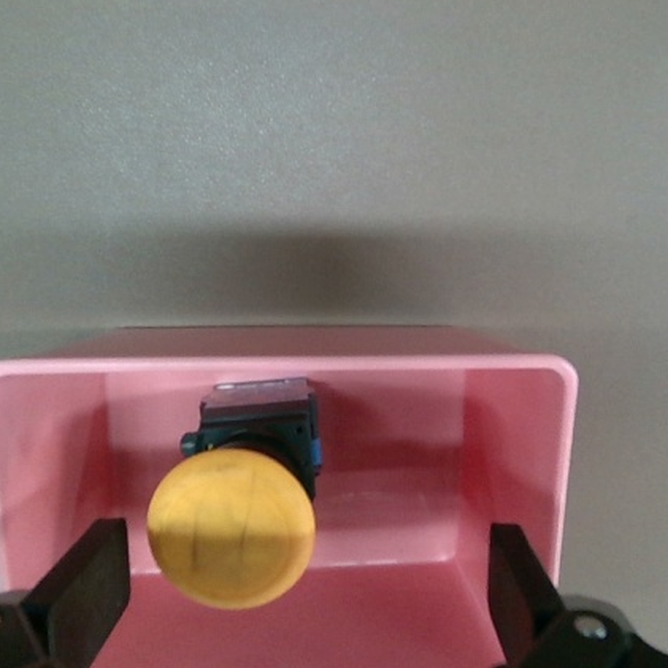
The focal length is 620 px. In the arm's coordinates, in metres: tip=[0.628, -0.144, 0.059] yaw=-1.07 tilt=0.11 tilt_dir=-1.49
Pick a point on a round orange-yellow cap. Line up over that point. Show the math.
Round orange-yellow cap: at (230, 524)
Spot straight below the gripper: (306, 451)
Gap right in the picture ≈ -0.019 m
Gap up in the picture ≈ 0.018 m, ignoring height (the point only appears below the landing spot because of the viewpoint)
Picture right, in the arm's axes = (cos(yaw), sin(yaw)) = (cos(-1.07), sin(-1.07)) = (0.480, -0.877)
Picture up, in the arm's axes = (-sin(yaw), cos(yaw)) = (0.877, 0.480)
Move = gap right × picture right + gap up × picture up = -0.019 × (0.480, -0.877) + 0.018 × (0.877, 0.480) = (0.007, 0.025) m
Target = tip + move = (0.628, -0.144) + (0.007, 0.025) = (0.635, -0.119) m
Distance to move = √(0.007² + 0.025²) = 0.026 m
Already lined up (within 0.02 m)? 0.026 ≥ 0.02, so no
